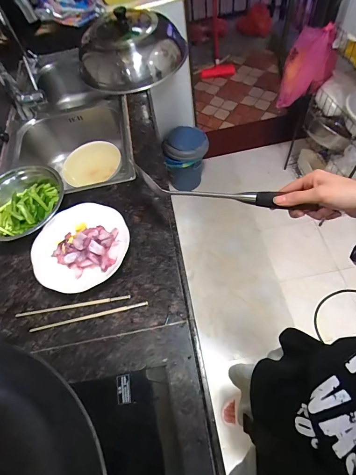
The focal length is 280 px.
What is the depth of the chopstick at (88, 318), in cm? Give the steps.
Edges: (28, 331), (148, 303)
Actual size ≈ 24.5 cm
Size in the image = √((148 − 28)² + (331 − 303)²) = 123 px
Distance from the camera = focal length × actual size ÷ size in the image = 280 × 24.5 ÷ 123 = 55.8 cm
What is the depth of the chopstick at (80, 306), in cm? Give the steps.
Edges: (15, 316), (131, 296)
Actual size ≈ 24.0 cm
Size in the image = √((131 − 15)² + (316 − 296)²) = 118 px
Distance from the camera = focal length × actual size ÷ size in the image = 280 × 24.0 ÷ 118 = 56.9 cm
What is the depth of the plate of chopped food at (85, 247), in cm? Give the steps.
Edges: (31, 246), (129, 246)
Actual size ≈ 21.4 cm
Size in the image = 129 − 31 = 98 px
Distance from the camera = focal length × actual size ÷ size in the image = 280 × 21.4 ÷ 98 = 61.1 cm
